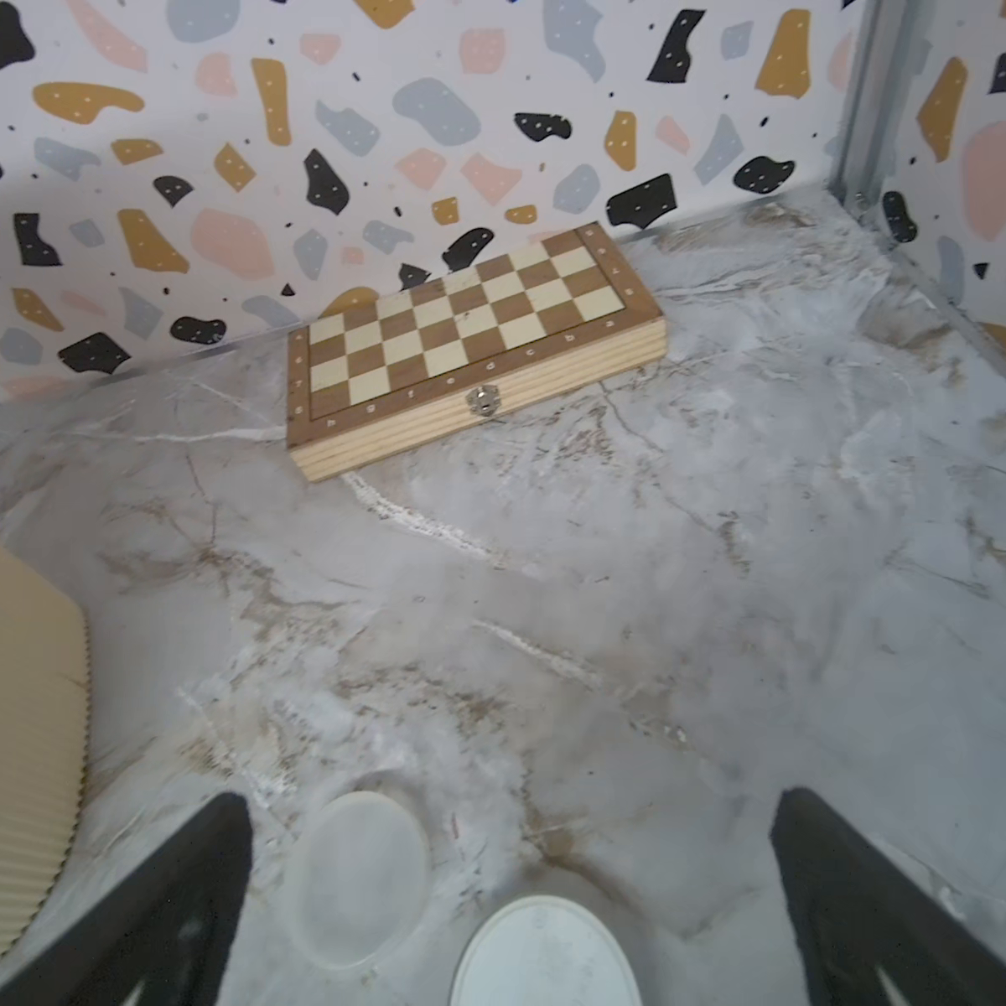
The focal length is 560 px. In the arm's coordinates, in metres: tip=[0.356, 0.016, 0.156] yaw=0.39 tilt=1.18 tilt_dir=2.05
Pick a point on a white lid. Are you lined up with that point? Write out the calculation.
White lid: pixel (543, 954)
Spot straight below the gripper: (592, 918)
Error right in the picture ≈ -0.018 m
Error up in the picture ≈ -0.009 m
Picture right, in the arm's axes = (cos(yaw), sin(yaw)) = (cos(0.39), sin(0.39)) = (0.925, 0.380)
Picture up, in the arm's axes = (-sin(yaw), cos(yaw)) = (-0.380, 0.925)
Move = error right × picture right + error up × picture up = -0.018 × (0.925, 0.380) + (-0.009) × (-0.380, 0.925) = (-0.013, -0.015) m
Goal = tip + move = (0.356, 0.016) + (-0.013, -0.015) = (0.343, 0.001) m
Distance to move = √((-0.013)² + (-0.015)²) = 0.01985 m
Lined up (within 0.02 m)? 0.01985 < 0.02, so yes
